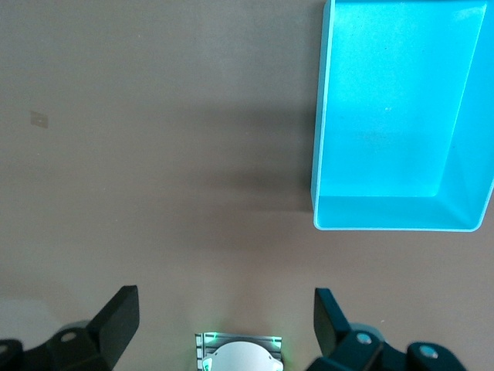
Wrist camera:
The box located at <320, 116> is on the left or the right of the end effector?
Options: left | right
right
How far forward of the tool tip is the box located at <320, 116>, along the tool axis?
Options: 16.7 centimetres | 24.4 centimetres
24.4 centimetres
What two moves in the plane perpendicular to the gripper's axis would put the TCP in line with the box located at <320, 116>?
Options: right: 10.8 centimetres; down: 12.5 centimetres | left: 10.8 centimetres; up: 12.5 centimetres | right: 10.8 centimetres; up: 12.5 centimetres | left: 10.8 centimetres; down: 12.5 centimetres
right: 10.8 centimetres; up: 12.5 centimetres
